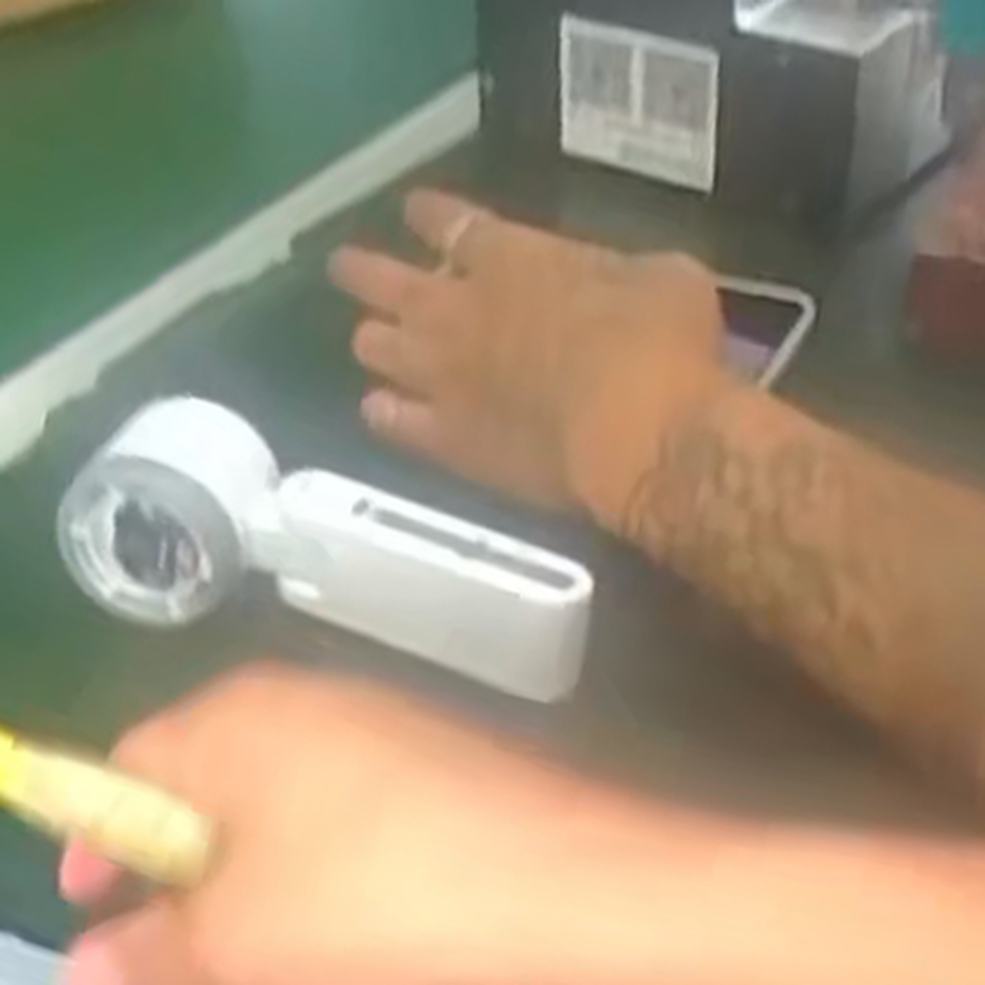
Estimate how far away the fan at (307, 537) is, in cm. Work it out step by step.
Edges: (62, 496), (594, 601)
Real span ≈ 16.7 cm
Span in the image = √((594 − 62)² + (601 − 496)²) = 542 px
Focal length ≈ 1880 px
Depth = focal length × real span ÷ span in the image = 1880 × 16.7 ÷ 542 = 57.9 cm
